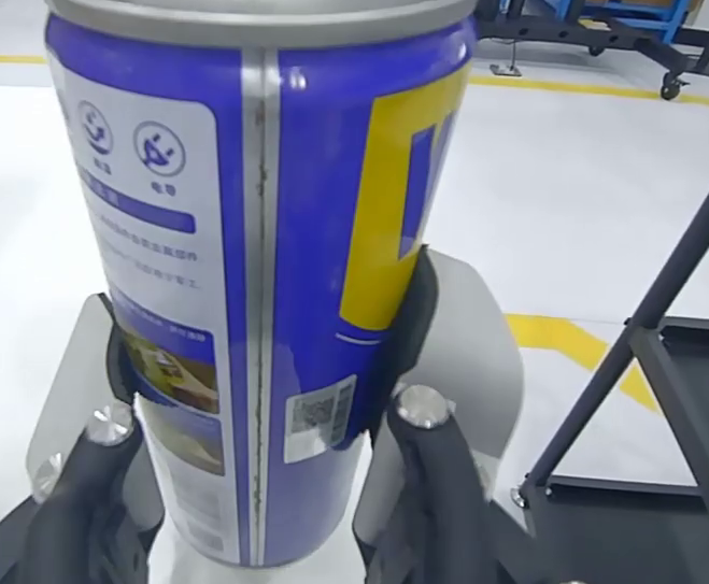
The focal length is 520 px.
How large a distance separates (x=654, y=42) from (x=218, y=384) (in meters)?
2.934

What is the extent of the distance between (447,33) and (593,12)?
10.346 feet

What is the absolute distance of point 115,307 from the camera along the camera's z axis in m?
0.093

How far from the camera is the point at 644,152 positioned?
189.7cm

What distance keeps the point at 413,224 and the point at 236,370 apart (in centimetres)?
3.9

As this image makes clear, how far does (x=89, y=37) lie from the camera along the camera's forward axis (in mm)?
60

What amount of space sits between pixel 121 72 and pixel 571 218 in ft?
5.364

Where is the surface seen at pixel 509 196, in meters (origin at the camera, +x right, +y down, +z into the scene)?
(0.447, -0.281, 1.618)

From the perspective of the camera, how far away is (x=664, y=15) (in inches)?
107.30

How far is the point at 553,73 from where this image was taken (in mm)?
2416

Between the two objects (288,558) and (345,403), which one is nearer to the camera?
(345,403)

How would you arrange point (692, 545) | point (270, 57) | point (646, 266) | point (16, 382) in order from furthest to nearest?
point (646, 266) → point (692, 545) → point (16, 382) → point (270, 57)

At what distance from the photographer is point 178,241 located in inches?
2.86

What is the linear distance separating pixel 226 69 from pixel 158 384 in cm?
6.4

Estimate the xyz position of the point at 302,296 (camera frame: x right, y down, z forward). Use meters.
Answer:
(-0.009, 0.001, 0.081)

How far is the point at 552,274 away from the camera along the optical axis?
1370 millimetres

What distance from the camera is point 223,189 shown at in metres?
0.067

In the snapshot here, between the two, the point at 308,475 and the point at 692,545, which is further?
the point at 692,545

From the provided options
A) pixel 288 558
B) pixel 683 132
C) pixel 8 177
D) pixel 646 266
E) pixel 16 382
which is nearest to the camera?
pixel 288 558

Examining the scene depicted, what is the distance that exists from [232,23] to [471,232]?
4.767ft

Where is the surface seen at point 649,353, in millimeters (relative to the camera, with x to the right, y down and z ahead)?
(304, 66, 577)

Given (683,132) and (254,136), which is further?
(683,132)

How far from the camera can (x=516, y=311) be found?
1262 millimetres
